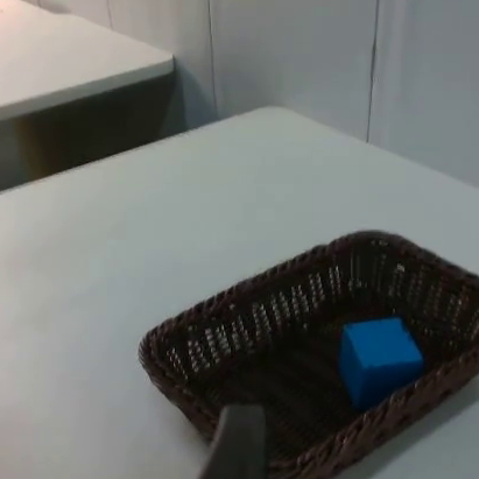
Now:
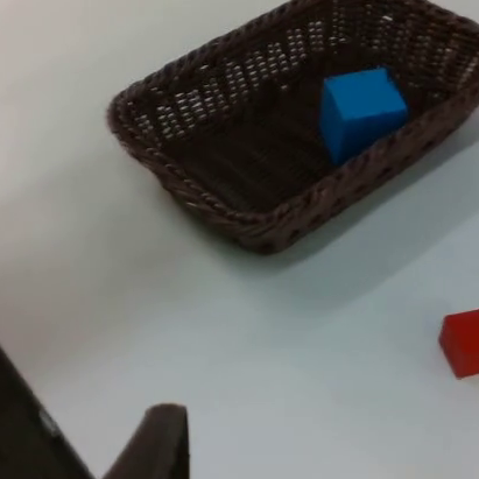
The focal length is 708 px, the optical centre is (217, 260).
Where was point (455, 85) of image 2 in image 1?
[468, 335]
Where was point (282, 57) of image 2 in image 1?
[304, 299]
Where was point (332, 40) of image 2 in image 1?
[350, 284]
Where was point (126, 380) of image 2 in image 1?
out of view
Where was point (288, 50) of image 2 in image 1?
[309, 293]
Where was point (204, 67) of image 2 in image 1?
[231, 306]
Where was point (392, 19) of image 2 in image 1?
[405, 269]
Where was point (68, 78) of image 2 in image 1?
[104, 307]
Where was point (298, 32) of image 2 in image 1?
[318, 276]
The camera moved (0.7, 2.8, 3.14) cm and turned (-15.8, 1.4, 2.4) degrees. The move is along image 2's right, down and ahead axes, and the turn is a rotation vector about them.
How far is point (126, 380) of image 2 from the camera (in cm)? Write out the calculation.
Same point in image 1: out of view, so can't triangulate
Depth ≈ 45.8 cm
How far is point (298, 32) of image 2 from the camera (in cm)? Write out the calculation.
Same point in image 1: (318, 276)
Lens distortion: small
Without the rotation = (318, 276) rotated by (15.8, -1.4, -2.4) degrees = (300, 73)
Shift in y = 73 − 32 = 41 px
Pixels from centre = 73 − 260 = -187 px
Depth = (focal length × move down − pixels from centre × move ahead) ÷ shift = (708 × 2.8 − (-187) × 3.14) ÷ 41 = (1982.4 − (-587.18)) ÷ 41 = 2569.58 ÷ 41 = 62.7 cm
